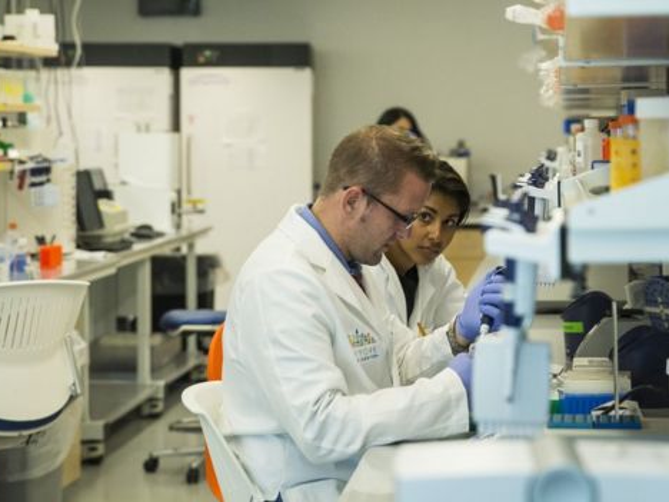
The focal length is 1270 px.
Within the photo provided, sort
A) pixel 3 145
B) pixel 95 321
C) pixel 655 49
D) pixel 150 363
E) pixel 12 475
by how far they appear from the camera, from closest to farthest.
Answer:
pixel 655 49 < pixel 12 475 < pixel 3 145 < pixel 150 363 < pixel 95 321

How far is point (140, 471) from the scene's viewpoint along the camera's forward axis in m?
5.18

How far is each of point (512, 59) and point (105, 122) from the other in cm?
280

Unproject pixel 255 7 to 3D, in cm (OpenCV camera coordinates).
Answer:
(-56, -170, 885)

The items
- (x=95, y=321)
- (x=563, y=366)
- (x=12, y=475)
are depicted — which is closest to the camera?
(x=563, y=366)

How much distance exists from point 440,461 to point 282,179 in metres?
7.10

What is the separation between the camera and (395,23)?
8777 mm

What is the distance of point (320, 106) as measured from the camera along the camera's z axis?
882 cm

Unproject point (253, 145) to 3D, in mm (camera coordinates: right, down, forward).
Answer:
(-529, -694, 8292)

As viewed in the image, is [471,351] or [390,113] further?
[390,113]

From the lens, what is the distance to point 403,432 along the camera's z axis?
7.65 ft

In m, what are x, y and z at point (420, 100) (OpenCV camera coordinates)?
(0.60, -1.04, 8.79)

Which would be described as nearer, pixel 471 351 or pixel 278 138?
pixel 471 351

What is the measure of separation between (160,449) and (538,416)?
415 centimetres

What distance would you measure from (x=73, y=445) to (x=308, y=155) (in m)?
3.79

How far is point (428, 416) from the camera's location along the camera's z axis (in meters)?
2.34

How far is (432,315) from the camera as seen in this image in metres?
3.72

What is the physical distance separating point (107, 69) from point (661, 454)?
7396 mm

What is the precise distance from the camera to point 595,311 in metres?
3.03

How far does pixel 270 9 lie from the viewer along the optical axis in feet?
29.0

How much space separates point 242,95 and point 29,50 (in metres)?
2.96

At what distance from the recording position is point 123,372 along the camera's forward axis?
663cm

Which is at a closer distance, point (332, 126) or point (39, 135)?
point (39, 135)
